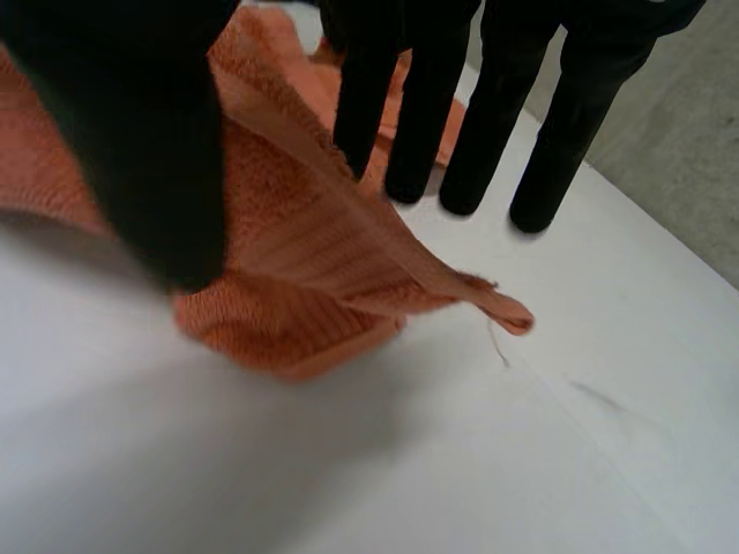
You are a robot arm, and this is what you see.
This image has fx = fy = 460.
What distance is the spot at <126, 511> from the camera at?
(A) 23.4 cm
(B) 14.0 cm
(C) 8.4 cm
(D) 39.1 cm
B
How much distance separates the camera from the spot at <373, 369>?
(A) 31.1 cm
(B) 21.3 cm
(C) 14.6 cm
B
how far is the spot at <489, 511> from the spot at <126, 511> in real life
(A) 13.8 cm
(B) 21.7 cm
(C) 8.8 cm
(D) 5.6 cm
A
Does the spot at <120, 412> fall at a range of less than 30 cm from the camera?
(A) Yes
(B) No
A
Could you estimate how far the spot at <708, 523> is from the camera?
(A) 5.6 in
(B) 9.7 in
B
